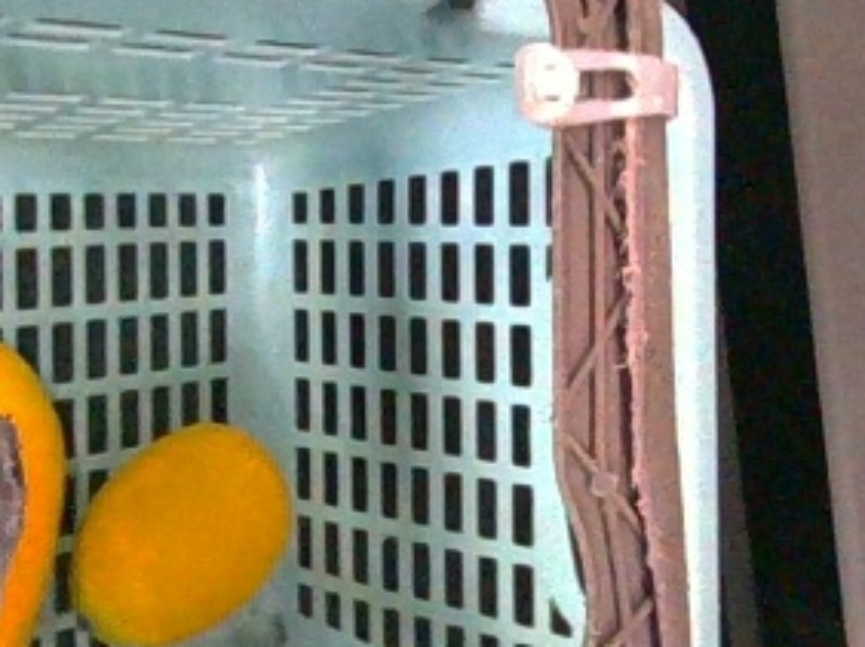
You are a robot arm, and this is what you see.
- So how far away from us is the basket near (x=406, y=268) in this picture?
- Approx. 44.4cm
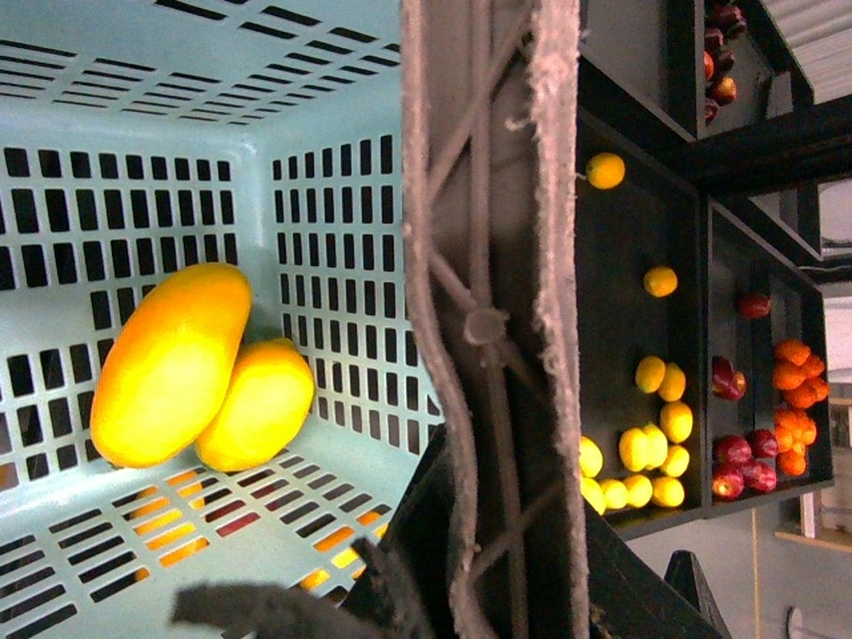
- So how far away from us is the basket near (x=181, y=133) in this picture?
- Approx. 28.7cm
